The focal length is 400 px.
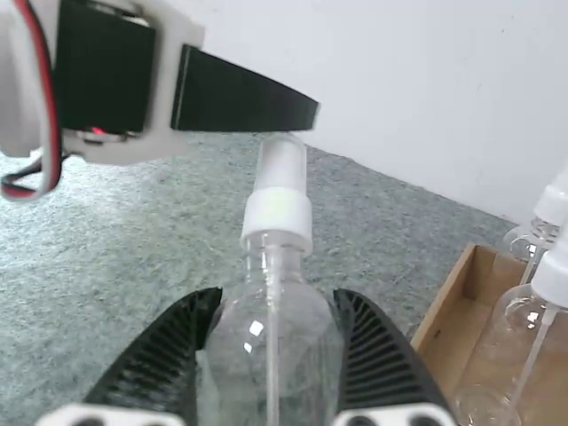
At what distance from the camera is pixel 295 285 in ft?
0.367

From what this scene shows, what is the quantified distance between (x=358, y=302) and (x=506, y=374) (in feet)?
0.433

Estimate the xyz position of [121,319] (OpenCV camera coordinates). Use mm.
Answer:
(-121, 74, 283)

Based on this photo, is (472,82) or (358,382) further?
(472,82)

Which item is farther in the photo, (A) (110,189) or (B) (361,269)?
(A) (110,189)

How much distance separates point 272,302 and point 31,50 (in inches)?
3.29

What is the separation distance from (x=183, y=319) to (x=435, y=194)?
0.417 m

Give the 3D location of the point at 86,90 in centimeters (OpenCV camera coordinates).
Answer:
(-5.2, -3.1, 10.0)

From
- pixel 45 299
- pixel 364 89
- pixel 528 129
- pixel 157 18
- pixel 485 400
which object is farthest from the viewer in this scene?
pixel 364 89

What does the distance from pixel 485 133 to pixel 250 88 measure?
1.174ft

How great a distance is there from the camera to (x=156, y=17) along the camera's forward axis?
0.345ft

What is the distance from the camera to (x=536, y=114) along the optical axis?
0.379m

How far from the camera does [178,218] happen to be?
0.390 meters

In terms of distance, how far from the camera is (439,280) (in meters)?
0.339

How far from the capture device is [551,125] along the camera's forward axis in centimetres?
37.4

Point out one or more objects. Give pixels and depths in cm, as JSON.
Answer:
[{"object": "bottle", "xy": [267, 341], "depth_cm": 10.4}]

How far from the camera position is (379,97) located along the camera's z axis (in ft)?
1.561

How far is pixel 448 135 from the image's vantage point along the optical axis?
0.439m
